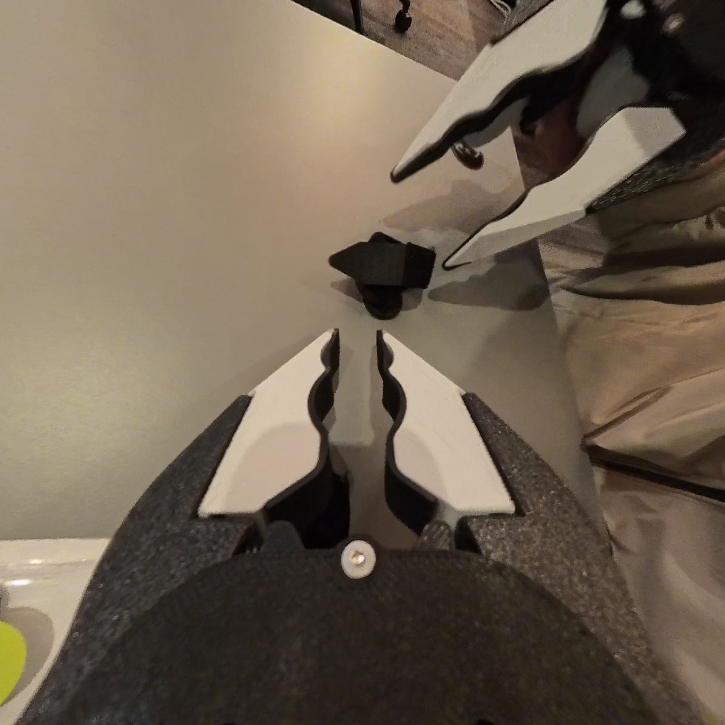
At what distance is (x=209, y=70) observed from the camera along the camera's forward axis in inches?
6.73

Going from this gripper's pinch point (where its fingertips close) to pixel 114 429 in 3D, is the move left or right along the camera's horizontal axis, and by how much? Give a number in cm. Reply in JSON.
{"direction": "left", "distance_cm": 9.6}

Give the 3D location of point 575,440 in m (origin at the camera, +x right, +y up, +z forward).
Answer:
(0.156, -0.057, 0.222)

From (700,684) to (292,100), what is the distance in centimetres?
37.3

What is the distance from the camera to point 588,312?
0.241 m

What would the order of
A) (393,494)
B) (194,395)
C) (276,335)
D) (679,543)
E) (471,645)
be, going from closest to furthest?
(471,645) → (393,494) → (194,395) → (276,335) → (679,543)

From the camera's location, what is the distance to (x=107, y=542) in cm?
10.8

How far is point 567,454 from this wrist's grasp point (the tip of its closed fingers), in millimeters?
178

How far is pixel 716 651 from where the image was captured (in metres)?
0.138

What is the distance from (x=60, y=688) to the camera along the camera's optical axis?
0.136 feet

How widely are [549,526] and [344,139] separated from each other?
233 millimetres

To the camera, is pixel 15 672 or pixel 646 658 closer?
pixel 646 658

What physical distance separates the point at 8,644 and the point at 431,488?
0.426ft

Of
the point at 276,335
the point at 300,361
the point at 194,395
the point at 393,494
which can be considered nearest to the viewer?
the point at 393,494

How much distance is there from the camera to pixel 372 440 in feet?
0.523

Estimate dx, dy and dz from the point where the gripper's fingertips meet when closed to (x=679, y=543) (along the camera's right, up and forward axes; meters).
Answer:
(0.182, -0.118, 0.022)

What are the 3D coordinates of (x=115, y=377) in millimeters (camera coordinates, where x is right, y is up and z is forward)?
(-99, -6, 122)

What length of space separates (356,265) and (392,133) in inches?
5.34

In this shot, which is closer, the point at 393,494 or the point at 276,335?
the point at 393,494

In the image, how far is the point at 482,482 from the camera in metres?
0.069

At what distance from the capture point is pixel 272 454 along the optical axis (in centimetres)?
7.5

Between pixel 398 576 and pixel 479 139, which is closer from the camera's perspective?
pixel 398 576

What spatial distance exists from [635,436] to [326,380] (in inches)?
8.12

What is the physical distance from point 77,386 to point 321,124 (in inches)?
7.81

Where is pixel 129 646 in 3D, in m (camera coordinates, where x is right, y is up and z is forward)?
(-0.032, -0.039, 0.042)

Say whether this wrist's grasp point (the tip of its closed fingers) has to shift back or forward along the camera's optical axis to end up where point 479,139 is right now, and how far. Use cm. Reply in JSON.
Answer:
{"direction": "forward", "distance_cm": 2.3}

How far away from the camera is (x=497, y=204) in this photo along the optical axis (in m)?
0.252
